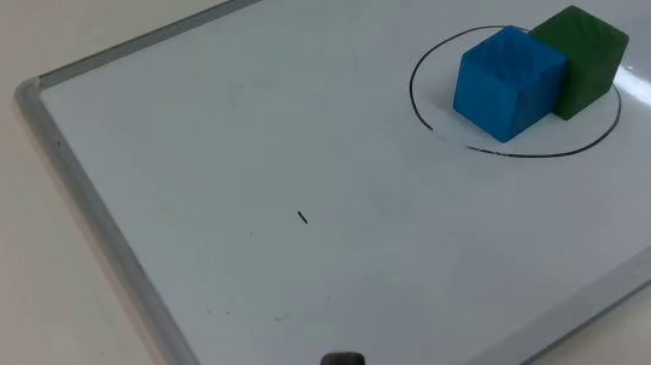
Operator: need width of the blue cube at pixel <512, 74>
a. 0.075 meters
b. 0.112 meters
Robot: a
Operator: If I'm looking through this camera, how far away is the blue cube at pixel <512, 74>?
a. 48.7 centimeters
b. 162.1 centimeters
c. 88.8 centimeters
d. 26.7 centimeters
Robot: a
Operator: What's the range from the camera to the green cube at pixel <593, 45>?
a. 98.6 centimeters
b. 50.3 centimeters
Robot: b
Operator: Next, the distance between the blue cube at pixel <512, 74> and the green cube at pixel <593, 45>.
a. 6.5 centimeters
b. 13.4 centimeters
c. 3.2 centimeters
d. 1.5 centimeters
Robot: a
